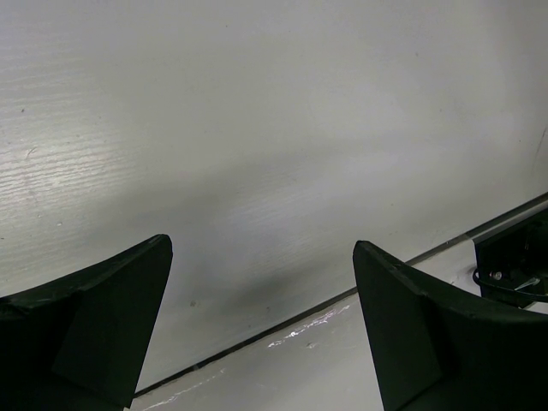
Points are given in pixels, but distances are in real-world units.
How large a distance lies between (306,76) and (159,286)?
0.213 metres

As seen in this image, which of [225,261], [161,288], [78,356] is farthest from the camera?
[225,261]

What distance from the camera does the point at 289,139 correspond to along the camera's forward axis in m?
0.275

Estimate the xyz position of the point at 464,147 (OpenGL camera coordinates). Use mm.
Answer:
(207, 66, -363)

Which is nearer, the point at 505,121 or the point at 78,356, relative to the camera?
the point at 78,356

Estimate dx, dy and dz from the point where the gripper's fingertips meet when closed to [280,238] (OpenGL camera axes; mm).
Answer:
(11, -8, -126)

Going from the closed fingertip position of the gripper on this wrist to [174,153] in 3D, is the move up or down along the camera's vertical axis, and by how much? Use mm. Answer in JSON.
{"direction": "up", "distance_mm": 56}

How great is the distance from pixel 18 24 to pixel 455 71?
1.243ft

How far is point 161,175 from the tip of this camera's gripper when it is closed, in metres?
0.119

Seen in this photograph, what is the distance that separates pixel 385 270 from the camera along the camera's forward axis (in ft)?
0.348

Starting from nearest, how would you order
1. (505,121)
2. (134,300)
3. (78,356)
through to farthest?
(78,356)
(134,300)
(505,121)

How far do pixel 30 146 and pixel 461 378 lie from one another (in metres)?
0.241

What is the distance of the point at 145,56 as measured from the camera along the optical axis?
0.744ft

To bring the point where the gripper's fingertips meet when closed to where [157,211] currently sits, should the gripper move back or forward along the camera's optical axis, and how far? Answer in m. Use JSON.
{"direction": "forward", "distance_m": 0.085}

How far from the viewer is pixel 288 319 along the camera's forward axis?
28.2 centimetres

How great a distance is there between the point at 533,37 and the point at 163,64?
0.443 m

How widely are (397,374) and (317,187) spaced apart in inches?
7.98

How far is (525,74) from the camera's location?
1.320ft

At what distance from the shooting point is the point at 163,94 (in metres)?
0.233

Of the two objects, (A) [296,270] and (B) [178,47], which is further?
(A) [296,270]

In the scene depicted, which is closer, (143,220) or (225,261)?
(143,220)

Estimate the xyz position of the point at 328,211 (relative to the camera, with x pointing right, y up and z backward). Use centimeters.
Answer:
(4.7, -0.3, -29.3)

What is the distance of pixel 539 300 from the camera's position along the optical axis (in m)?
0.414

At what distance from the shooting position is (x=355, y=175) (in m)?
0.304

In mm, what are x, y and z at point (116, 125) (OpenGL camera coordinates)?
(-105, 55, -221)

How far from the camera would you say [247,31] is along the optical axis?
10.09 inches
